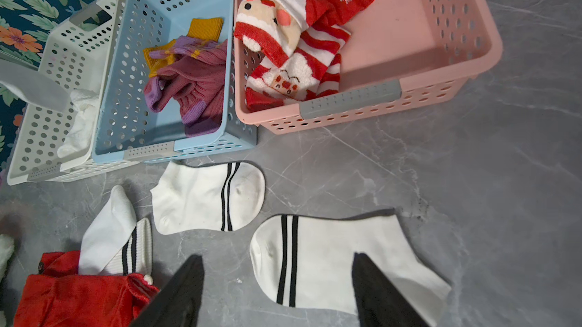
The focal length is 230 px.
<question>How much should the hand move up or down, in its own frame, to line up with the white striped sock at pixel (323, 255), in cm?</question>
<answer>12.2 centimeters down</answer>
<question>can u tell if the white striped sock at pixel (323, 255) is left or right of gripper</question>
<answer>Right</answer>
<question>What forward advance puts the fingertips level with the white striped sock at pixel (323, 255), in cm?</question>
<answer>9.9 centimeters</answer>
